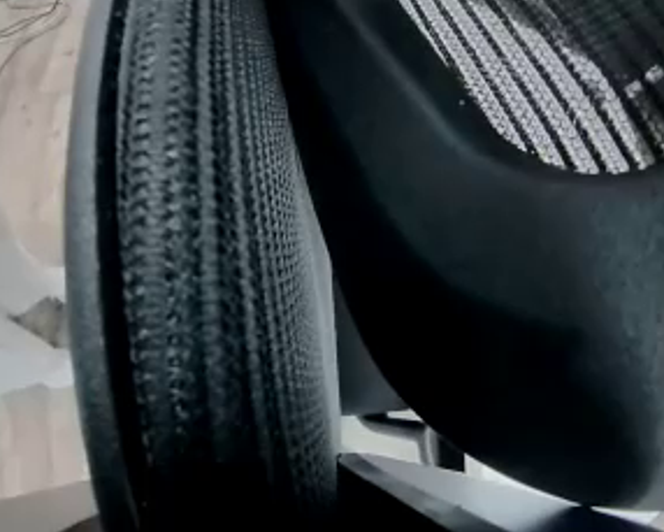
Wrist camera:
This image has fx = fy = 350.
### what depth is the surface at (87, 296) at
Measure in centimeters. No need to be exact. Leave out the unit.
5

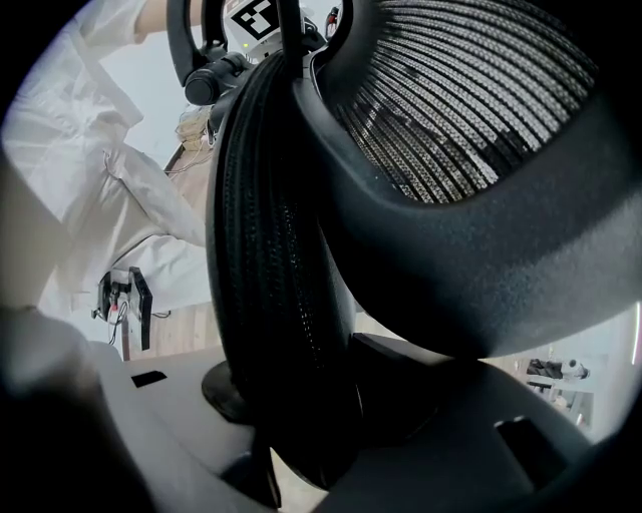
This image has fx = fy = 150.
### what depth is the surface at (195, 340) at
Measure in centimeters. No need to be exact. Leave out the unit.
82

